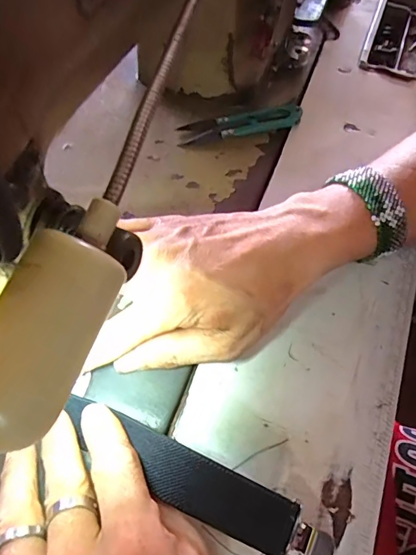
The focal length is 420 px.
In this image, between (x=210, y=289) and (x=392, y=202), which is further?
(x=392, y=202)

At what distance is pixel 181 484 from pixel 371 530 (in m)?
0.117

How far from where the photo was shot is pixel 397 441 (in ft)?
1.305

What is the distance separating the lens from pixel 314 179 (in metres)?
0.332

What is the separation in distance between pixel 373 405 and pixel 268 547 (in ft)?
0.348

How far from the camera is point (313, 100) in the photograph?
368mm

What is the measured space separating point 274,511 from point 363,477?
0.070 m

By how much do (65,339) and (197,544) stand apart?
128 millimetres

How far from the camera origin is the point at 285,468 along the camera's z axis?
23.0cm

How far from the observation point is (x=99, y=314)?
0.121 m

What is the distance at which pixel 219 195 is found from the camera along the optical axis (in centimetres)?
31.3

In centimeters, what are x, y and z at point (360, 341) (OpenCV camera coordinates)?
(9.5, 4.0, 26.4)

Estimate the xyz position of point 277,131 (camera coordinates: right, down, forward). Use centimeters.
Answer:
(5.8, -12.1, 34.8)

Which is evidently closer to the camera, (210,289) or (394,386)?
(210,289)

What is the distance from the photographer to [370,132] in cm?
35.0

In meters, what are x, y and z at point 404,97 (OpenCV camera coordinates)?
(0.173, -0.158, 0.372)

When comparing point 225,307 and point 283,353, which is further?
point 283,353

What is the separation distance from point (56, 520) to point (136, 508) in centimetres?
3.7

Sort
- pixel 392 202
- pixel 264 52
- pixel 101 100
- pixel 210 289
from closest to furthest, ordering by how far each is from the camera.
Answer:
pixel 210 289 < pixel 392 202 < pixel 264 52 < pixel 101 100

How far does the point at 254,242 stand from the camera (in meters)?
0.236

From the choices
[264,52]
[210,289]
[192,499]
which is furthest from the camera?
[264,52]

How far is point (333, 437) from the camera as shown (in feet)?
0.781
